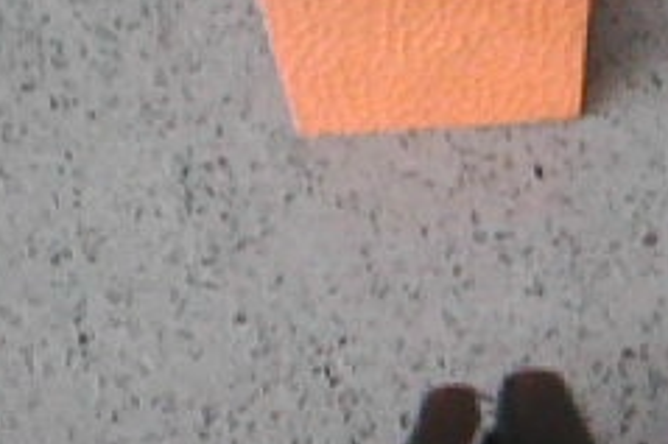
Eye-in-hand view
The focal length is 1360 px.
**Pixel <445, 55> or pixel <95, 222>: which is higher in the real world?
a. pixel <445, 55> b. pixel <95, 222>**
a

